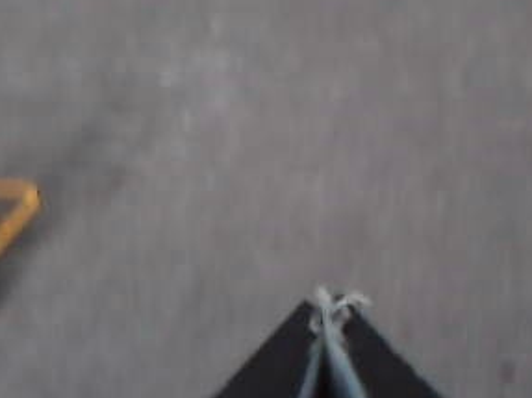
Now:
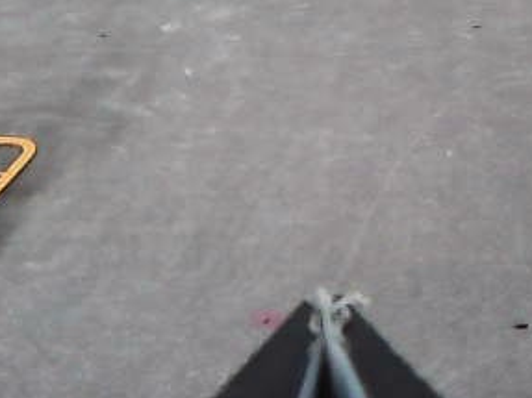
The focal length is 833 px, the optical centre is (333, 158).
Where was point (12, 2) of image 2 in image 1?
[16, 53]
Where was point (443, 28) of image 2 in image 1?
[433, 78]
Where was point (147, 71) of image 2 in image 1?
[147, 120]
